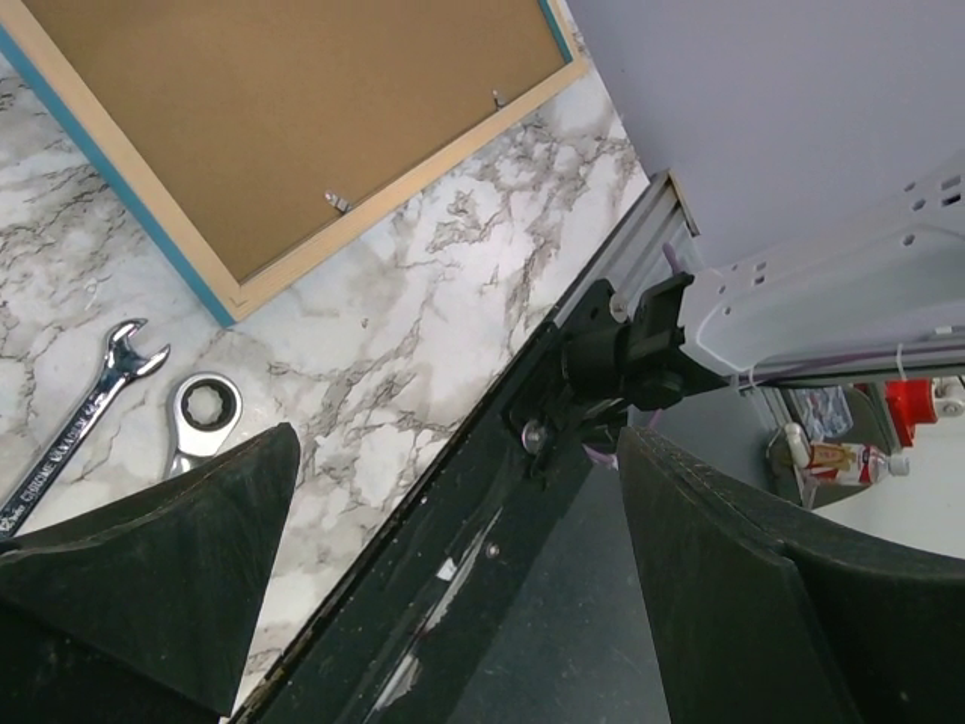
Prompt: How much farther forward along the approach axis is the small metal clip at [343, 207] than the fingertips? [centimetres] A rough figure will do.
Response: approximately 24 cm

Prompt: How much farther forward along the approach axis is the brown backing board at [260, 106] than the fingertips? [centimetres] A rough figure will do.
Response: approximately 26 cm

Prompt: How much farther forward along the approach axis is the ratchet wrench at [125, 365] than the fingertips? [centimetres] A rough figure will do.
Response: approximately 11 cm

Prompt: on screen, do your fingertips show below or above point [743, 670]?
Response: above

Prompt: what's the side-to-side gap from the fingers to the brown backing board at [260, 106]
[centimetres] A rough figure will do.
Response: left 13 cm

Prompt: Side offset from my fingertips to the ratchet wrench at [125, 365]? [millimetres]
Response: left 174 mm

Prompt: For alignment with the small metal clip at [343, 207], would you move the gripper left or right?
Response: left

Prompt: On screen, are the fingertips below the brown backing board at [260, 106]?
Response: yes

